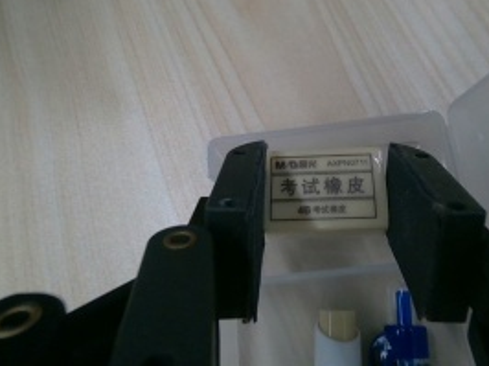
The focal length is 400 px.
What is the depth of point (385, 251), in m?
0.126
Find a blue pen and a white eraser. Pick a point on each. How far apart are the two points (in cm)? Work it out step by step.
Blue pen: at (399, 346), depth ≈ 10.6 cm
White eraser: at (326, 190), depth ≈ 9.4 cm
Gap in the image plane ≈ 4.8 cm
Depth gap = 10.6 - 9.4 = 1.2 cm
Straight-line distance = √(gap in the image plane² + depth gap²) = √(4.8² + 1.2²) = 4.9 cm
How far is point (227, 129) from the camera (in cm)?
14.5
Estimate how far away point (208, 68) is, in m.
0.155
